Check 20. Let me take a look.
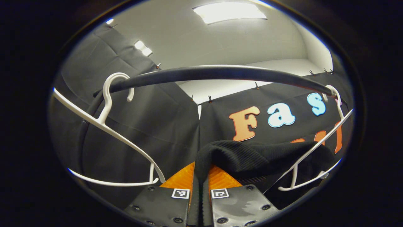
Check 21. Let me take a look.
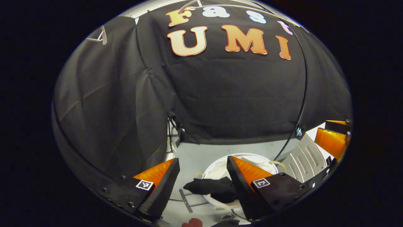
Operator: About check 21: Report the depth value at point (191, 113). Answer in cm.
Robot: 90.9
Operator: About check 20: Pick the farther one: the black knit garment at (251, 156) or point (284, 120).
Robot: point (284, 120)
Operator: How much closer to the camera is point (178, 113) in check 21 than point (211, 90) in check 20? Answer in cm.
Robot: 28.5
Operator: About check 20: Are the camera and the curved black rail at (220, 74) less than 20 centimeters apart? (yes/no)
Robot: yes
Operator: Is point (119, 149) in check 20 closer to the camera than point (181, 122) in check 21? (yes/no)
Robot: yes
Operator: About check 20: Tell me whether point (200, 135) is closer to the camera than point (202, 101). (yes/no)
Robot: yes
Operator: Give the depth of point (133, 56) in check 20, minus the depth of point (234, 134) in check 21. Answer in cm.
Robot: -49.8
